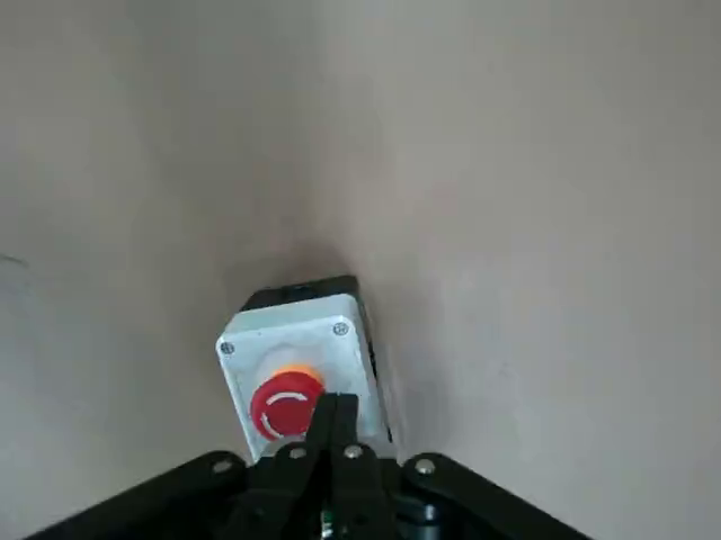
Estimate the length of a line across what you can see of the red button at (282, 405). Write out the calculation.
Actual size ~ 3.3 cm
Endpoints: (268, 439), (297, 372)
Apparent size = sqrt((297 - 268)**2 + (439 - 372)**2) = 73 px
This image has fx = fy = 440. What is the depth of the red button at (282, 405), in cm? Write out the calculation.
Distance from the camera = focal length * actual size / apparent size = 440 * 3.3 / 73 = 19.9 cm
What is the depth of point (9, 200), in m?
0.26
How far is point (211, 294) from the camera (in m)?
0.28
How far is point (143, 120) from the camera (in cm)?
24.4
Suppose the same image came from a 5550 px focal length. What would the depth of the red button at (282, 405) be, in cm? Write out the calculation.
Distance from the camera = focal length * actual size / apparent size = 5550 * 3.3 / 73 = 250.9 cm
